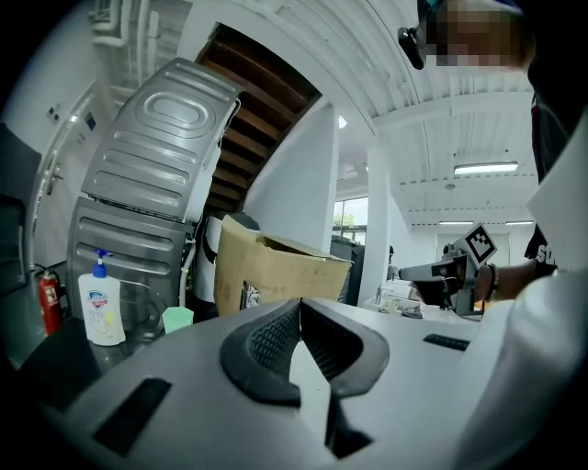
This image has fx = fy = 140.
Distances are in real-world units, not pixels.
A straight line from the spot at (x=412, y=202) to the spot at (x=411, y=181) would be 118 cm long.
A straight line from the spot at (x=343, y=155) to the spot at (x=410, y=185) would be 175 cm long.
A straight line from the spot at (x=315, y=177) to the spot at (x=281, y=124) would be 93 cm long.
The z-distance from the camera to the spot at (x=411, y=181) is 248 cm.
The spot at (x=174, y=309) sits 23 cm from the camera.
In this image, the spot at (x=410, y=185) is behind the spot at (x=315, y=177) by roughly 141 cm.
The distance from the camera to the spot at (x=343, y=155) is 255 cm.
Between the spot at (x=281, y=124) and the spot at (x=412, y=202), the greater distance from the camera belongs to the spot at (x=412, y=202).
